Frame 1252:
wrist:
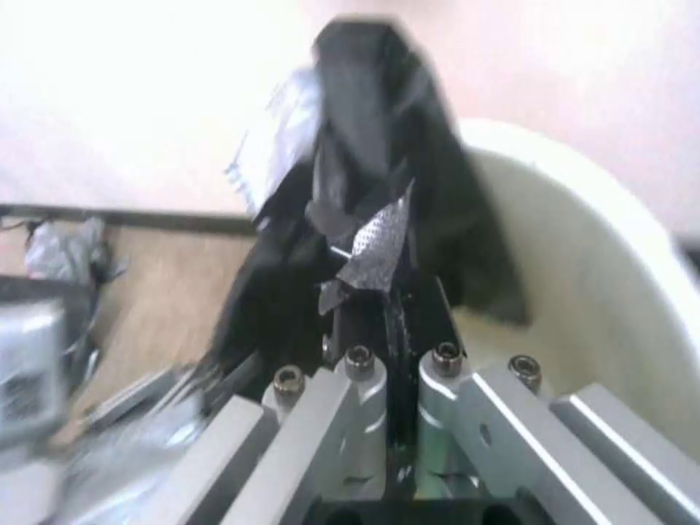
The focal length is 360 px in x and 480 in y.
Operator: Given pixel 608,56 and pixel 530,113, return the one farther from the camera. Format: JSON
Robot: {"estimate": "pixel 530,113"}
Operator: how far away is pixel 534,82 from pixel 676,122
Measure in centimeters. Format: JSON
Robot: {"estimate_cm": 16.5}
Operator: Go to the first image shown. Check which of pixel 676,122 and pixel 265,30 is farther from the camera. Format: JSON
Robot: {"estimate": "pixel 265,30"}
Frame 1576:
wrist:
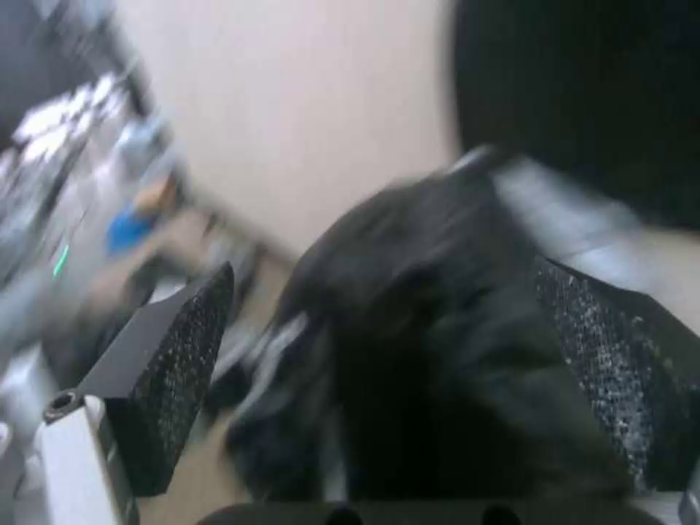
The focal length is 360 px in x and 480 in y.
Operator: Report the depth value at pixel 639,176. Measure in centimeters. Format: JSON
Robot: {"estimate_cm": 36.4}
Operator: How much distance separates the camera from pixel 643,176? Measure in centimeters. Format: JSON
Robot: {"estimate_cm": 36.1}
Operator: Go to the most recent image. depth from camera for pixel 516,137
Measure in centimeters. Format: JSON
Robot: {"estimate_cm": 42.5}
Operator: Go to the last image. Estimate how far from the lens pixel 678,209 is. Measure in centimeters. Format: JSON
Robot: {"estimate_cm": 36.0}
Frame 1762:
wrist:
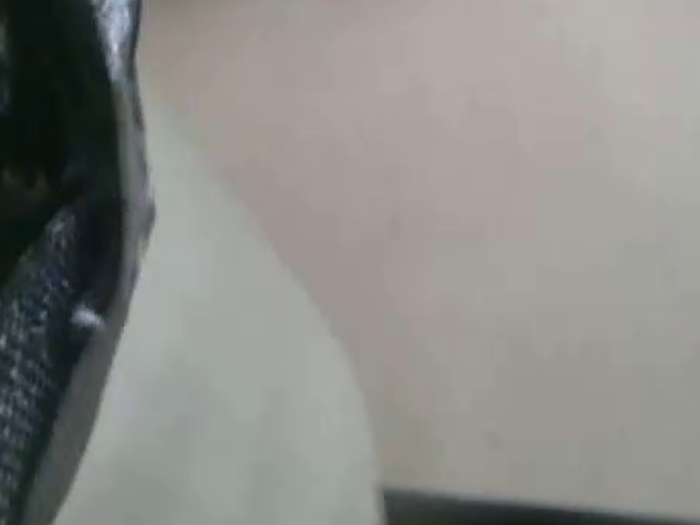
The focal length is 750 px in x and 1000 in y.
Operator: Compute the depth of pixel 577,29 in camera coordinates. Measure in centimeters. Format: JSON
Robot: {"estimate_cm": 40.6}
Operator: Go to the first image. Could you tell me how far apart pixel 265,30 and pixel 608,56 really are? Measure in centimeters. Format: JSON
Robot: {"estimate_cm": 44.4}
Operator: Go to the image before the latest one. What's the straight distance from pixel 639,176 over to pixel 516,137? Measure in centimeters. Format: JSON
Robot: {"estimate_cm": 12.6}
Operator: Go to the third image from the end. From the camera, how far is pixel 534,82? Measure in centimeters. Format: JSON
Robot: {"estimate_cm": 44.0}
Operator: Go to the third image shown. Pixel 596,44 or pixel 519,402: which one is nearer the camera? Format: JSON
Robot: {"estimate": "pixel 596,44"}
